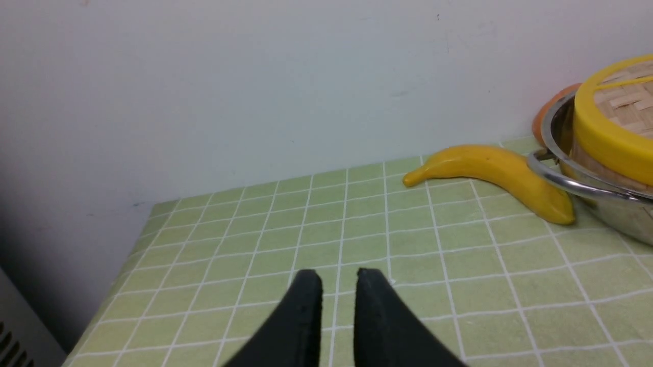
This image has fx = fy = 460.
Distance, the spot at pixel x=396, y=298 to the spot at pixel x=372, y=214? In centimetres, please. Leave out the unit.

40.4

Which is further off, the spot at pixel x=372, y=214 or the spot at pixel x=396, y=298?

spot at pixel x=372, y=214

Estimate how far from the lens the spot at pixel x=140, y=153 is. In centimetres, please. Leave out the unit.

59.3

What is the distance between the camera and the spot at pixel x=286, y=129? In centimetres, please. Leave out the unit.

57.2

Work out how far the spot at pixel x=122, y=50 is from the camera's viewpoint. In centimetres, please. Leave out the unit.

51.9

